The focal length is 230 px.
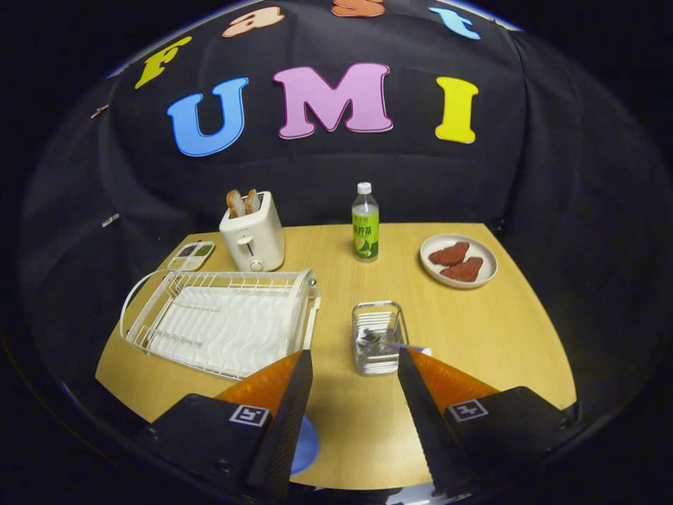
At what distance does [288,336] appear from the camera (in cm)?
27.5

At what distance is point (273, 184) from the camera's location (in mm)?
698

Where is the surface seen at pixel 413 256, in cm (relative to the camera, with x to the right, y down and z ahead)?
(19.6, 1.0, 55.9)

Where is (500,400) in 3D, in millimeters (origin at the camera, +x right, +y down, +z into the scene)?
(62, 65, 52)

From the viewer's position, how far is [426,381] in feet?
0.295

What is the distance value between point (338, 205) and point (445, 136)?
44.7 centimetres

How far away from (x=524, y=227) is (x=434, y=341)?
2.487 ft

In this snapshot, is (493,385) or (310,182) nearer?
(493,385)

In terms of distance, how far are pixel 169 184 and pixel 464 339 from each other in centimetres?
105.1

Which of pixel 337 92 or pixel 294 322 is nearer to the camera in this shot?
pixel 294 322

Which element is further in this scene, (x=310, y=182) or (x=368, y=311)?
(x=310, y=182)

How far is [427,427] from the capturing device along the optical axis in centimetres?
6.3

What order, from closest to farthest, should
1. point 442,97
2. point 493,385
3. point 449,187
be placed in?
point 493,385, point 442,97, point 449,187

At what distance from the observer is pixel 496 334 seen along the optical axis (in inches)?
12.94

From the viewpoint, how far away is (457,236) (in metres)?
0.570

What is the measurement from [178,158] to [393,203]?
796mm

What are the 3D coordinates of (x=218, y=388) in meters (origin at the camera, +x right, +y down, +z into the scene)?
(-0.219, 0.270, 0.298)

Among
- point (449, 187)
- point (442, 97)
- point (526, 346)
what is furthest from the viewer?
point (449, 187)

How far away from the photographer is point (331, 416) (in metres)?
0.255

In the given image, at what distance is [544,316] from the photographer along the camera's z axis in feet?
1.054

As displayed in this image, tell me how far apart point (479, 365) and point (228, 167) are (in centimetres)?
88.0

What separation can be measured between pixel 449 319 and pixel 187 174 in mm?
925

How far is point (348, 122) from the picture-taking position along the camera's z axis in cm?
56.6
